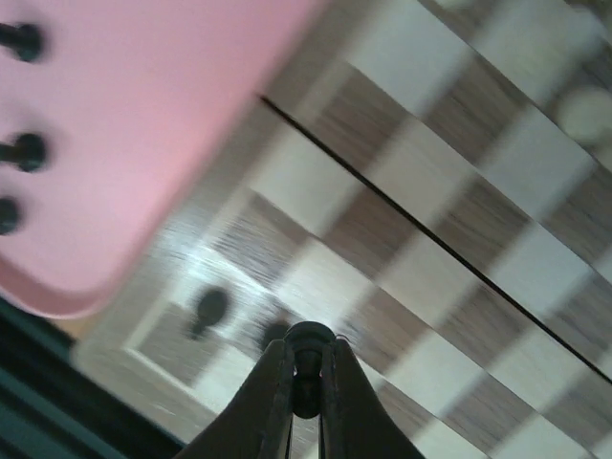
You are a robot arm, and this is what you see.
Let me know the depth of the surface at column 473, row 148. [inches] 5.4in
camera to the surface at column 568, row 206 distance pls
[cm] 14.0cm
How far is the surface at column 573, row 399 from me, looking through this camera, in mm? 157mm
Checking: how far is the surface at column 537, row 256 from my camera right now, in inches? 5.7in
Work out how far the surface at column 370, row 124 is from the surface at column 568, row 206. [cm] 8.1cm
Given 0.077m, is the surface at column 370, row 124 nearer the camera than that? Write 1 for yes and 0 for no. 0
